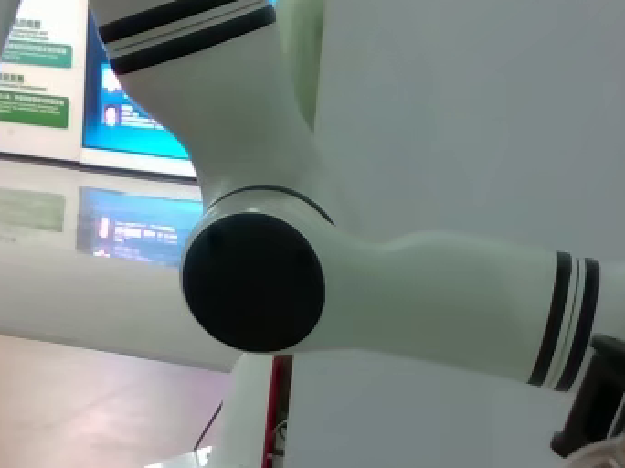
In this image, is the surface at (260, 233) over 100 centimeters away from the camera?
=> No
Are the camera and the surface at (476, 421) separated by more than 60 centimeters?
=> Yes
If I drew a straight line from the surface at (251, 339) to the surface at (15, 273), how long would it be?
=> About 307.0 centimeters, straight-line.
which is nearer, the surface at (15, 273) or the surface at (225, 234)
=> The surface at (225, 234) is closer.
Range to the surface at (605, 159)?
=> 70.8 centimeters or so.
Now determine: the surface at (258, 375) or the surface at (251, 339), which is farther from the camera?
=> The surface at (258, 375) is more distant.
